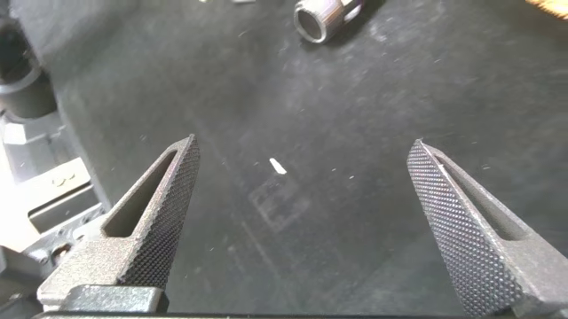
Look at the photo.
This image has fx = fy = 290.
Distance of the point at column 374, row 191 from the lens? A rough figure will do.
258 millimeters

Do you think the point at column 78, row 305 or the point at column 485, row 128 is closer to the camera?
The point at column 78, row 305

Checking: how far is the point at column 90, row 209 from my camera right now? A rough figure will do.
427 millimeters

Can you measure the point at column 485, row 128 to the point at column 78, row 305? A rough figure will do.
287 millimeters

